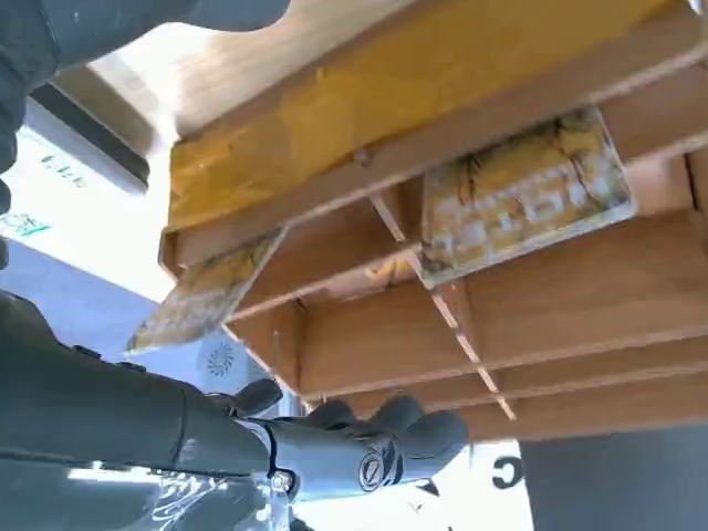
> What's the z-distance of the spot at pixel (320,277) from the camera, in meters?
Approx. 0.196 m
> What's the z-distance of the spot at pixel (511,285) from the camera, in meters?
Approx. 0.216 m
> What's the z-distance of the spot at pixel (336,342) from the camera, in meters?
Approx. 0.260 m
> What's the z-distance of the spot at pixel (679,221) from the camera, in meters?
Approx. 0.192 m
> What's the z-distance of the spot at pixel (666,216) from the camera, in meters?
Approx. 0.196 m
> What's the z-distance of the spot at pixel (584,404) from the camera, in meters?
Approx. 0.224 m
